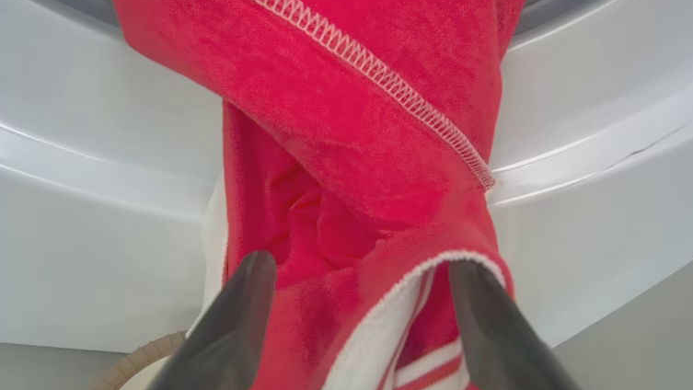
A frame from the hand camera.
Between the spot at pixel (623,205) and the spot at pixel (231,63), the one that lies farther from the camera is the spot at pixel (623,205).
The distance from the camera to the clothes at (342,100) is 4.7 inches.
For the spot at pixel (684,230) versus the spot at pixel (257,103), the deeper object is the spot at pixel (684,230).
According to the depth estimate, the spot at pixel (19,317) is 12.7 inches from the camera.
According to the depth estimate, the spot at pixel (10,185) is 8.1 inches from the camera.
